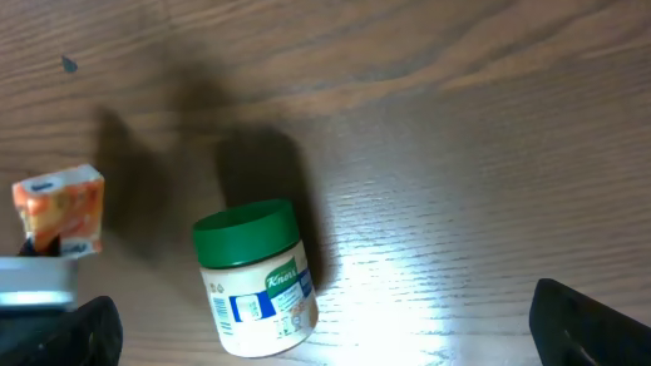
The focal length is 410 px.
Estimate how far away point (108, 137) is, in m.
0.317
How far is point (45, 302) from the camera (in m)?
0.183
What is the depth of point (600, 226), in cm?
23.4
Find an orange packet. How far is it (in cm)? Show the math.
Position in the image: (58, 199)
Opposite edges: (54, 173), (75, 256)
Span in the image = √((75 − 54)² + (256 − 173)²) = 86 px
Physical span ≈ 6.1 cm
Distance from the camera = focal length × physical span ÷ span in the image = 410 × 6.1 ÷ 86 = 29.1 cm
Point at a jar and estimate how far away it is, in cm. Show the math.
Position in the image: (250, 250)
Opposite edges: (207, 293), (306, 266)
Span in the image = √((306 − 207)² + (293 − 266)²) = 103 px
Physical span ≈ 6.1 cm
Distance from the camera = focal length × physical span ÷ span in the image = 410 × 6.1 ÷ 103 = 24.3 cm
